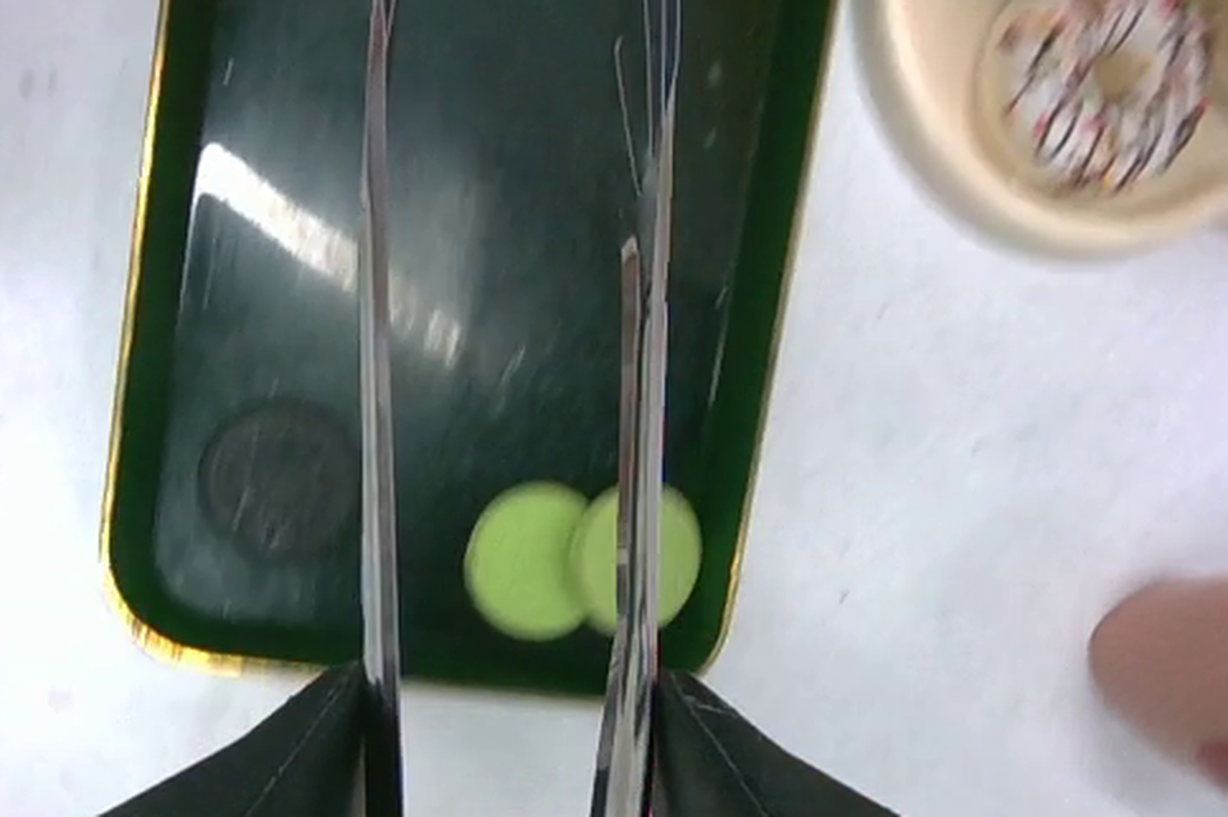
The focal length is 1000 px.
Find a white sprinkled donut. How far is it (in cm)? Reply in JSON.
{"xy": [1089, 133], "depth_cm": 29.1}
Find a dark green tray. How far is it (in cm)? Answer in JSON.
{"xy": [511, 176], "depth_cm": 29.4}
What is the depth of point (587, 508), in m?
0.303
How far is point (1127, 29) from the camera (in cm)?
28.9
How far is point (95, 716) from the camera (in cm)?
29.7
